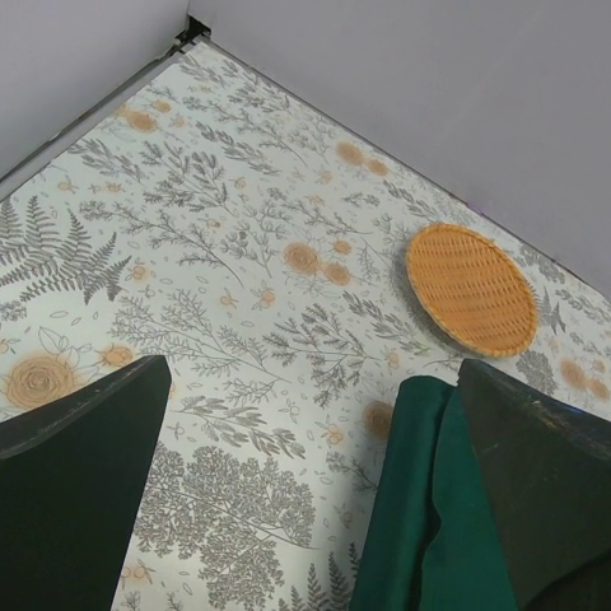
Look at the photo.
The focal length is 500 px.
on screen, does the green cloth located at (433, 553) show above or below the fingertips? below
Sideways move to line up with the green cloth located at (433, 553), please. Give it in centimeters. right 7.8 centimetres
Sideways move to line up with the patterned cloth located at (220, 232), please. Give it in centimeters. left 9.4 centimetres
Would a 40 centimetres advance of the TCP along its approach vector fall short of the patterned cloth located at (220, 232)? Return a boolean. false
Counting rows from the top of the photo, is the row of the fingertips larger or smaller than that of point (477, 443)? smaller
